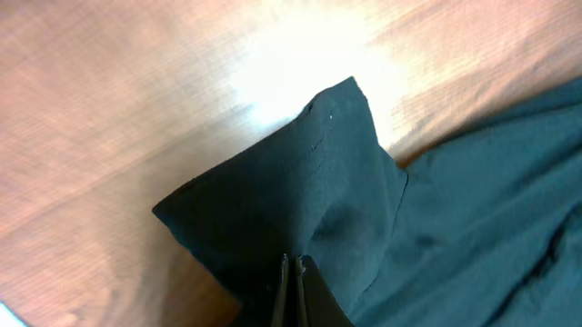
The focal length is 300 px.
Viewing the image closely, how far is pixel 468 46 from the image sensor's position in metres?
0.287

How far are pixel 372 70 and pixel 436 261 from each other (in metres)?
0.196

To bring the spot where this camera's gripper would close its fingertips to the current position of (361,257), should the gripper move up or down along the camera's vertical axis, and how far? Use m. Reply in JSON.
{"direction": "down", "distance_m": 0.053}

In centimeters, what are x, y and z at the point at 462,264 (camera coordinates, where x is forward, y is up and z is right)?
(29.2, -10.0, 16.9)

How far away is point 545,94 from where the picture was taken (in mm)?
296

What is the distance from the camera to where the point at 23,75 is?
248mm

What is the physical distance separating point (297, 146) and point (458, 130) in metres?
0.161

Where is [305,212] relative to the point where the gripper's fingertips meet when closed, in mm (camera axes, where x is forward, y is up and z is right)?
(172, -9, 13)

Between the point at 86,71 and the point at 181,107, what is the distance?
85 millimetres

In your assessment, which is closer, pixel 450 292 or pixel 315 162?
pixel 315 162

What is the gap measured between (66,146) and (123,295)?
141 mm

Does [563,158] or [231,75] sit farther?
[563,158]

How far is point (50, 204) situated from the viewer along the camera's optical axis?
254 mm

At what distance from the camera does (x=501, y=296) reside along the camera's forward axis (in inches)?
11.84

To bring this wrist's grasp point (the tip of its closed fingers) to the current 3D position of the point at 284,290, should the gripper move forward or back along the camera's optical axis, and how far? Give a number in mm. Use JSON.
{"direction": "back", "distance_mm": 27}

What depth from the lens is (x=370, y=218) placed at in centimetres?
27.7

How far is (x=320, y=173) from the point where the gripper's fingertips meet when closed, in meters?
0.177

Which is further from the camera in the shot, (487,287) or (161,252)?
(487,287)

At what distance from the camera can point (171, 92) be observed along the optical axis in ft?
0.855

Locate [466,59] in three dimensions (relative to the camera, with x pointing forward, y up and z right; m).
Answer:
(0.287, 0.103, 0.171)

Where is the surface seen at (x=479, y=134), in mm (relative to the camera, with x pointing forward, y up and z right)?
(283, 28, 181)

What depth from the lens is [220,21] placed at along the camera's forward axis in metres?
0.262

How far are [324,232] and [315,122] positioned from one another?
10.2 centimetres

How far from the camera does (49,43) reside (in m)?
0.249

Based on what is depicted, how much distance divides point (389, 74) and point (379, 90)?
1.9 centimetres
